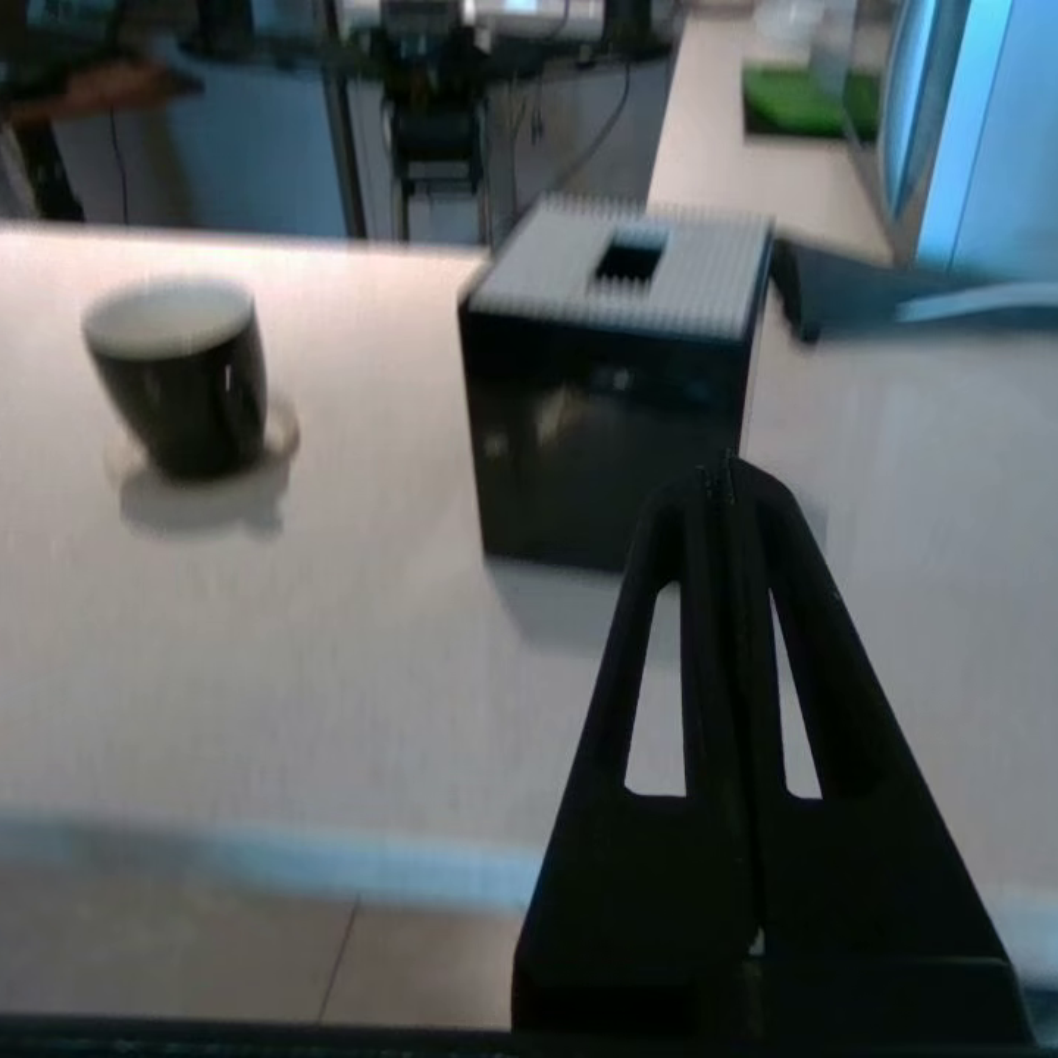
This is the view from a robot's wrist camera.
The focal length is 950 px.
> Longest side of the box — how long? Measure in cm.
18.7 centimetres
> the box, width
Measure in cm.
12.9 centimetres
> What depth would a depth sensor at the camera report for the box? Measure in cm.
42.6 centimetres
